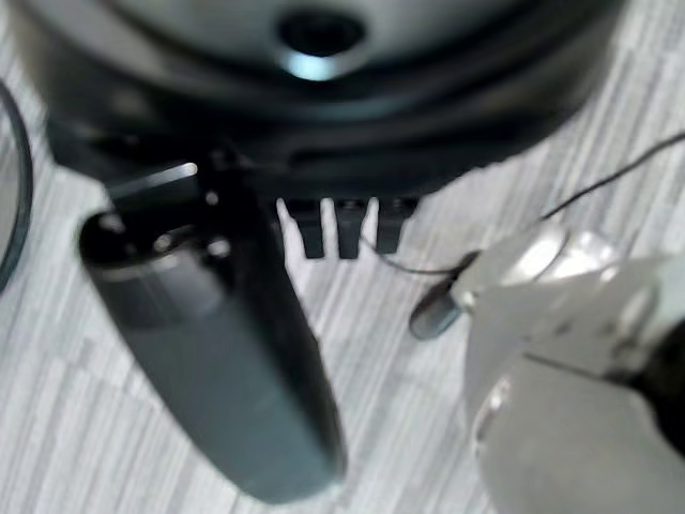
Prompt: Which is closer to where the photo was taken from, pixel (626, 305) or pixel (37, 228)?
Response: Pixel (626, 305).

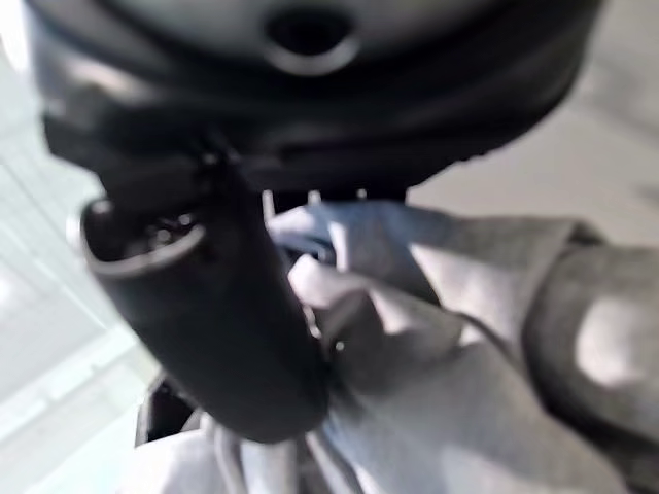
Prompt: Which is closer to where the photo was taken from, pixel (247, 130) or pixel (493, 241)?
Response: Pixel (247, 130).

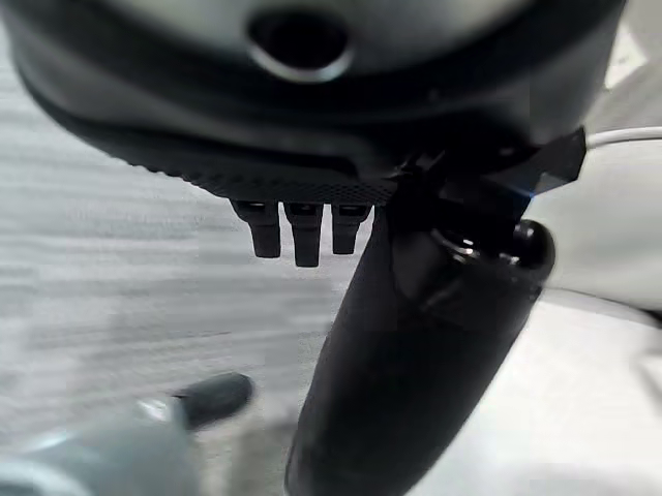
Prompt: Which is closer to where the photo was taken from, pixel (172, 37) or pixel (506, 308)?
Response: Pixel (172, 37).

